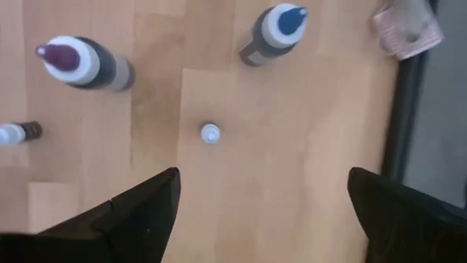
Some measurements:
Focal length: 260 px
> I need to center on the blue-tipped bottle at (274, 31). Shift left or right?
Right
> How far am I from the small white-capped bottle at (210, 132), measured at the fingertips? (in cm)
13.7 centimeters
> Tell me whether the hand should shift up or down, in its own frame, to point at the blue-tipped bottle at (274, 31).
Up
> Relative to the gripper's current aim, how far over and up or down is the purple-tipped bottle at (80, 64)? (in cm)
Left 10.5 centimeters, up 4.7 centimeters
